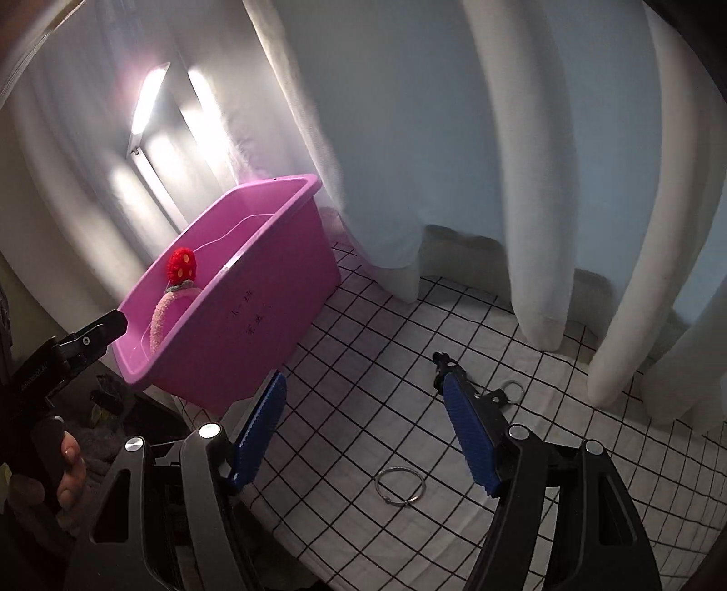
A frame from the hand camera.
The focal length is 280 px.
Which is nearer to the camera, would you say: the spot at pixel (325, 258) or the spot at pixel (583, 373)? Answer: spot at pixel (583, 373)
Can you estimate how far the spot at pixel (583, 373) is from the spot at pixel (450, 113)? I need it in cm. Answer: 34.4
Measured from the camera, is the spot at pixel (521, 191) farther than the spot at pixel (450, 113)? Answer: no
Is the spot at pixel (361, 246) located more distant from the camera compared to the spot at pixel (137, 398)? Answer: no
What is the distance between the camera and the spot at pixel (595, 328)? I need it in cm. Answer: 28.7
